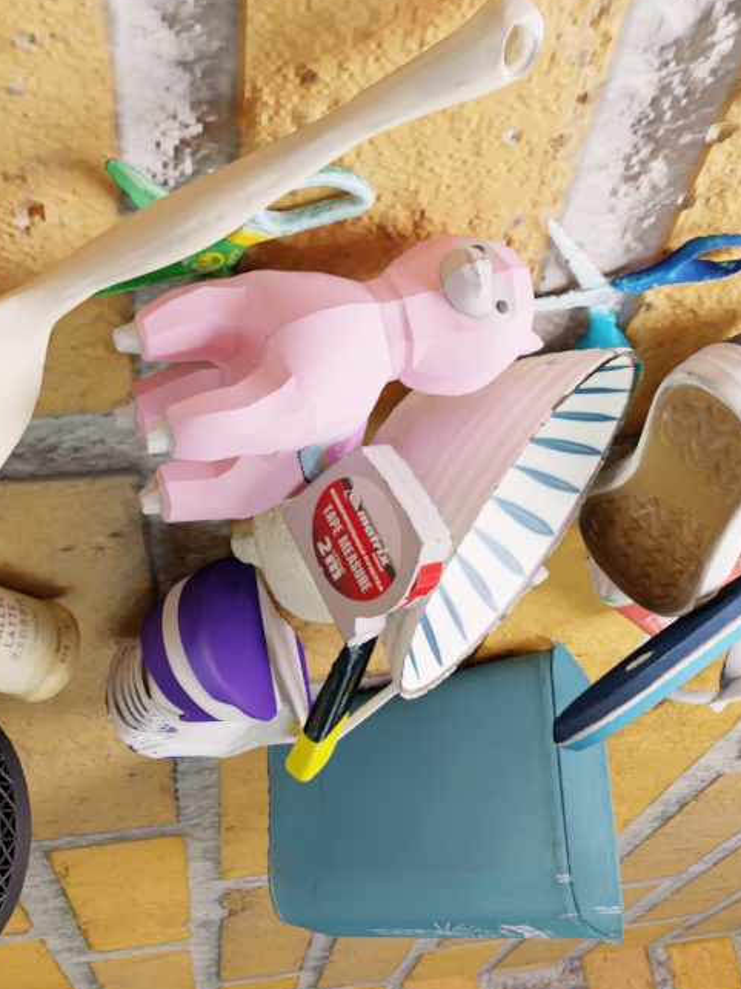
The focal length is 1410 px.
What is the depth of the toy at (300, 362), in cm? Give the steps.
Opposite edges: (123, 414), (539, 335)
True span ≈ 16.1 cm
Span in pixels = √((539 − 123)² + (414 − 335)²) = 423 px
Distance = focal length × true span ÷ span in pixels = 1410 × 16.1 ÷ 423 = 53.7 cm
